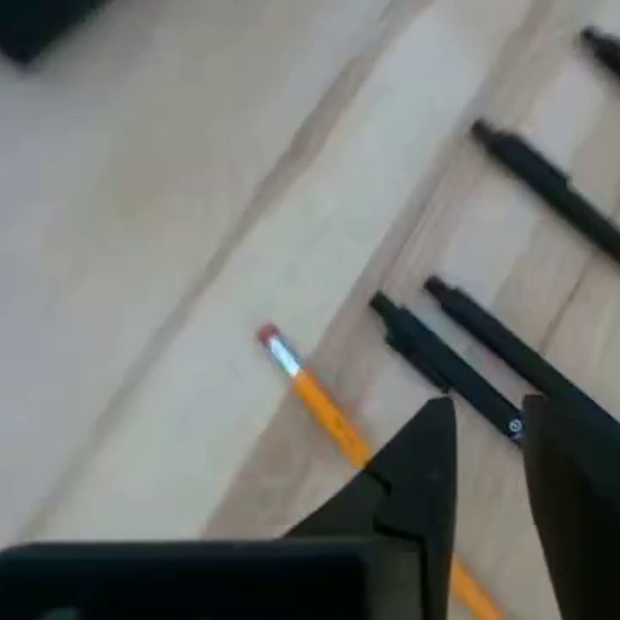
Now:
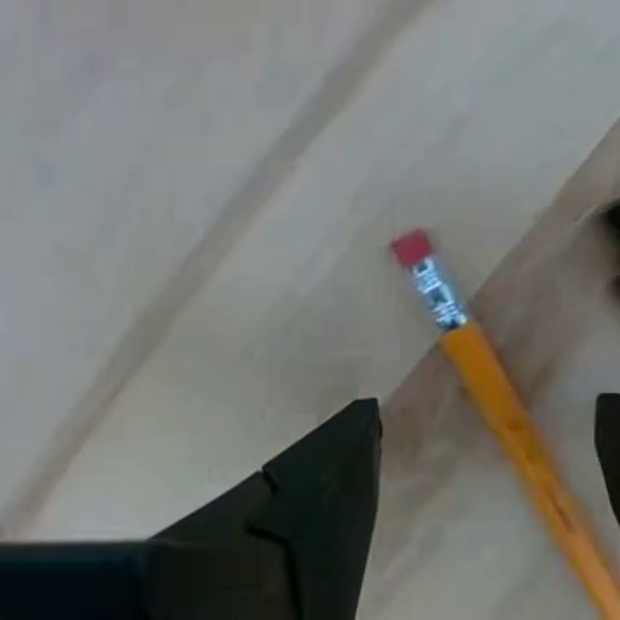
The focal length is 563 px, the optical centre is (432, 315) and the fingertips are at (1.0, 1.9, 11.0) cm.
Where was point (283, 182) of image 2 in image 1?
[192, 310]
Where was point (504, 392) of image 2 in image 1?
[334, 408]
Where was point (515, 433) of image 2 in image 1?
[344, 432]
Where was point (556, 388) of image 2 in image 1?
[367, 405]
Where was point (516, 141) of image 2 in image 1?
[319, 273]
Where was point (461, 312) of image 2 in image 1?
[301, 367]
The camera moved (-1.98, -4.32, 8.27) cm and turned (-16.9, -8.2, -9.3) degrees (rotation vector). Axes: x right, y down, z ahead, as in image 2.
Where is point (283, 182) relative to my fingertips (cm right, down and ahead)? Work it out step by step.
Same point in image 1: (192, 310)
Lens distortion: small
Corrected for the turn = (192, 310) rotated by (16.9, 8.2, 9.3) degrees = (289, 110)
Disparity in y = 110 - 182 = -72 px
Pixels from centre = 110 - 315 = -205 px
Depth = (focal length * move down - pixels from centre * move ahead) / disparity = (563 * (-4.32) - (-205) * 8.27) / (-72) = (-2432.16 - (-1695.35)) / (-72) = -736.81 / (-72) = 10.2 cm
Right of the camera = (x - centre x) * depth / focal length = (283 - 432) * 10.2 / 563 = -2.7 cm
Down from the camera = (y - centre y) * depth / focal length = (182 - 315) * 10.2 / 563 = -2.4 cm
From the fingertips = (right, down, depth) - fingertips = (-2.7, -2.4, 10.2) - (1.0, 1.9, 11.0) = (-3.7, -4.3, -0.8) cm
Between the fingers? no
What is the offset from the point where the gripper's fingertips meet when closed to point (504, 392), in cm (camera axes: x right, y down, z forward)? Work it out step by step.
Same point in image 1: (334, 408)
Lens distortion: small
Corrected for the turn = (334, 408) rotated by (16.9, 8.2, 9.3) degrees = (416, 231)
Disparity in y = 231 - 392 = -161 px
Pixels from centre = 231 - 315 = -84 px
Depth = (focal length * move down - pixels from centre * move ahead) / disparity = (563 * (-4.32) - (-84) * 8.27) / (-161) = (-2432.16 - (-694.68)) / (-161) = -1737.48 / (-161) = 10.8 cm
Right of the camera = (x - centre x) * depth / focal length = (504 - 432) * 10.8 / 563 = 1.4 cm
Down from the camera = (y - centre y) * depth / focal length = (392 - 315) * 10.8 / 563 = 1.5 cm
From the fingertips = (right, down, depth) - fingertips = (1.4, 1.5, 10.8) - (1.0, 1.9, 11.0) = (0.4, -0.4, -0.2) cm
Between the fingers? yes
